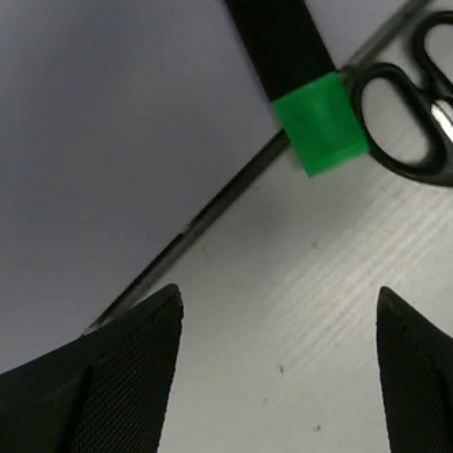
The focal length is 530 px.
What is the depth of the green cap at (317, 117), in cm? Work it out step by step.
Physical size ≈ 3.1 cm
Opposite edges: (304, 86), (338, 163)
Size in pixels = √((338 - 304)² + (163 - 86)²) = 84 px
Distance from the camera = focal length × physical size / size in pixels = 530 × 3.1 / 84 = 19.6 cm
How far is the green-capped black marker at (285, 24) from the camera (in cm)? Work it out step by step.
Physical size ≈ 2.5 cm
Opposite edges: (244, 44), (309, 14)
Size in pixels = √((309 - 244)² + (44 - 14)²) = 72 px
Distance from the camera = focal length × physical size / size in pixels = 530 × 2.5 / 72 = 18.4 cm
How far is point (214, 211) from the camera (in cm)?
22.3
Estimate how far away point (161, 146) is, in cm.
21.5
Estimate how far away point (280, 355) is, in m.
0.240
